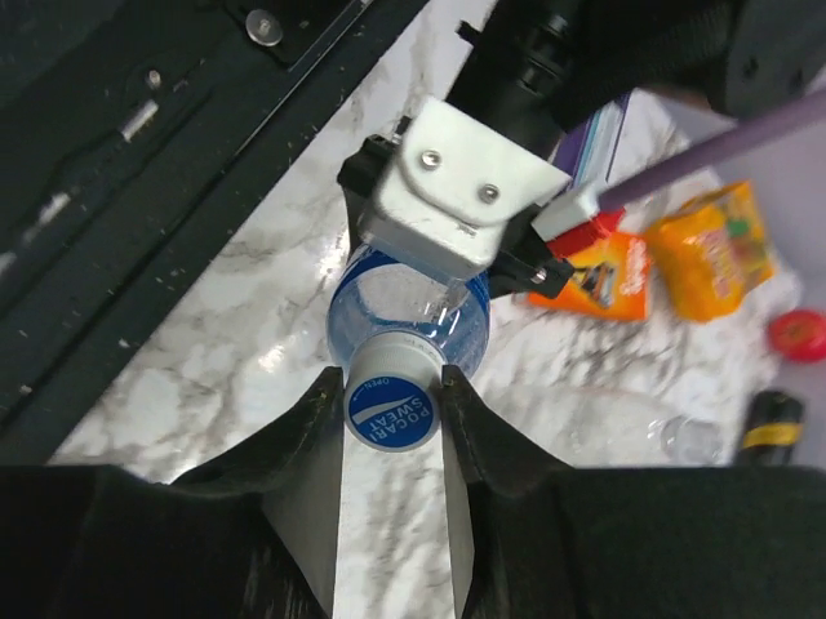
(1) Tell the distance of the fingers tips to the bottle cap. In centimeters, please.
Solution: Approx. 3.9cm
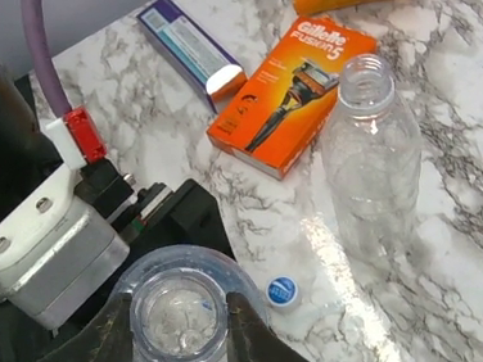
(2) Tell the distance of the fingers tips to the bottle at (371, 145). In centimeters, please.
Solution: Approx. 20.2cm
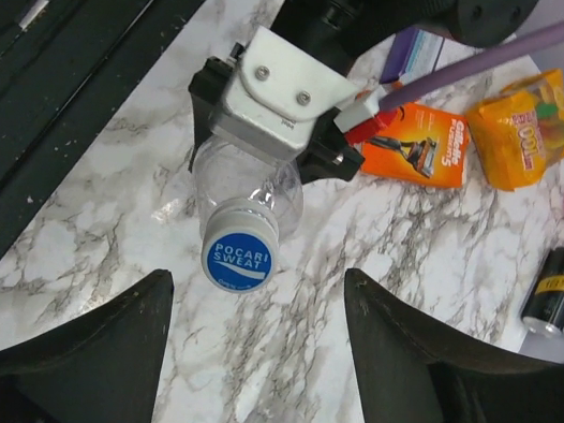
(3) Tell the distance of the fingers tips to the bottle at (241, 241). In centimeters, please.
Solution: Approx. 1.8cm
